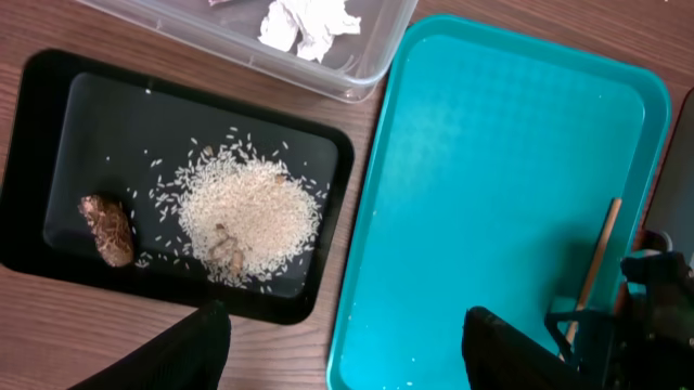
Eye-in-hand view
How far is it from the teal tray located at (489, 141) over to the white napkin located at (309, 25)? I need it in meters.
0.211 meters
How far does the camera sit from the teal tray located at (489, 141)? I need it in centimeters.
About 36.5 centimeters from the camera.
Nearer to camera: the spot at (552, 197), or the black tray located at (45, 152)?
The nearer one is the black tray located at (45, 152).
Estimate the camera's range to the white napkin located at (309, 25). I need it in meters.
It's roughly 0.295 meters from the lens.
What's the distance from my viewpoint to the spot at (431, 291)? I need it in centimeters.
37.8 centimeters.
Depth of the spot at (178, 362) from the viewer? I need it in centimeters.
Around 6.7 centimeters.
